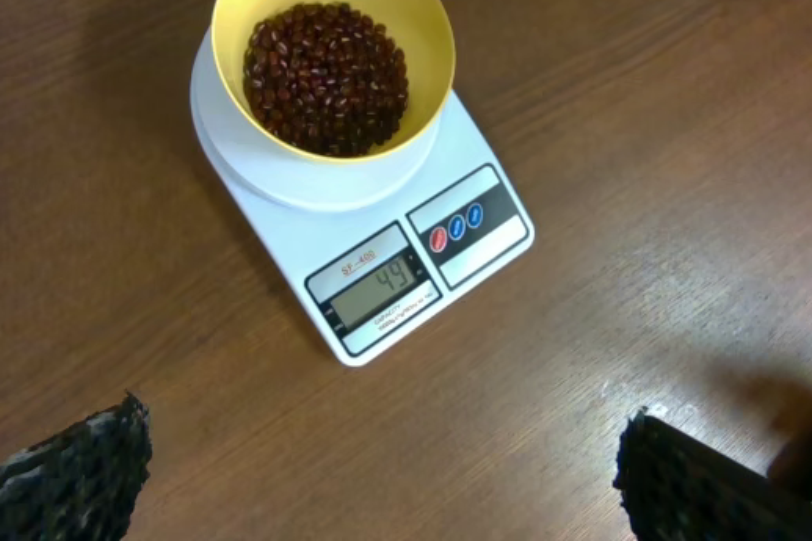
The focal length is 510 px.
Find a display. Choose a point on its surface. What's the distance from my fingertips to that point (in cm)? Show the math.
Where the fingertips would meet: pixel (388, 439), depth ≈ 9.5 cm
Display: pixel (389, 279), depth ≈ 30.9 cm
Forward = object depth - fingertip depth = 30.9 - 9.5 = 21.4 cm
Right of the fingertips ≈ -0.1 cm
Down from the fingertips ≈ -2.1 cm
Total distance = sqrt(forward^2 + right^2 + down^2) = sqrt(21.4^2 + (-0.1)^2 + (-2.1)^2) = 21.5 cm
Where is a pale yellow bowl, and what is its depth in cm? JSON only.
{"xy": [417, 32], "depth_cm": 28.2}
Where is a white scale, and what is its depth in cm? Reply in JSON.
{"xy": [386, 232], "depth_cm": 30.8}
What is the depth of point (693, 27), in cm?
40.5
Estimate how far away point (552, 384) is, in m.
0.343
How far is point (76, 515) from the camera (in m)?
0.076
